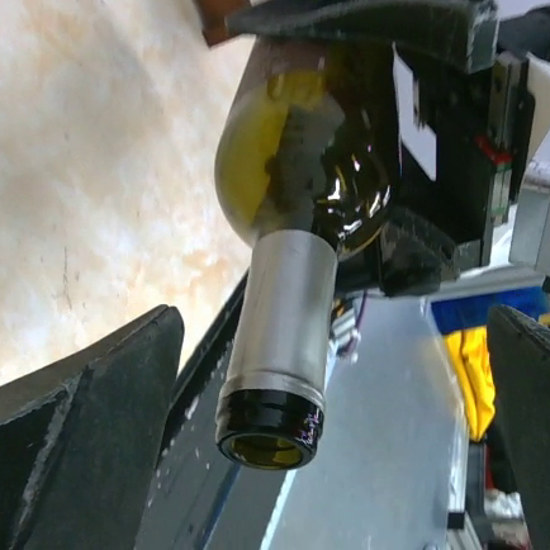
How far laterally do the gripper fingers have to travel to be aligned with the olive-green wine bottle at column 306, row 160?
Probably 0.9 centimeters left.
